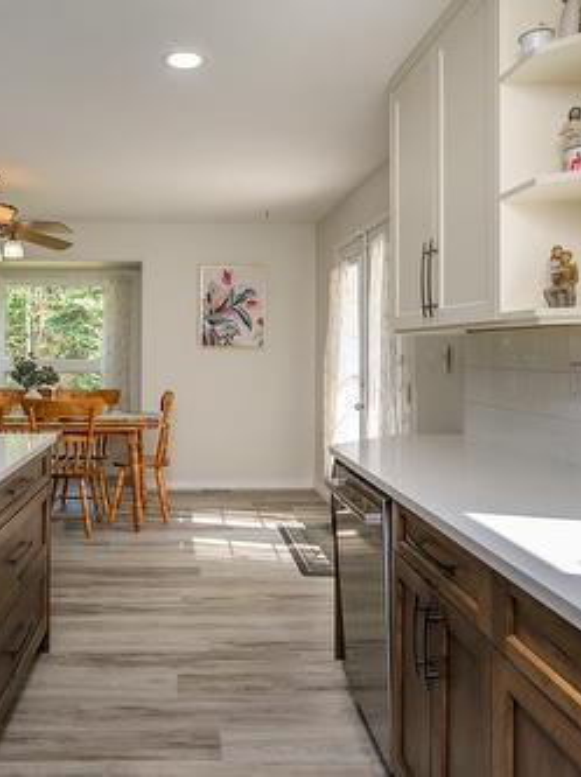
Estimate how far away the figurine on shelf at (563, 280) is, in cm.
182.4
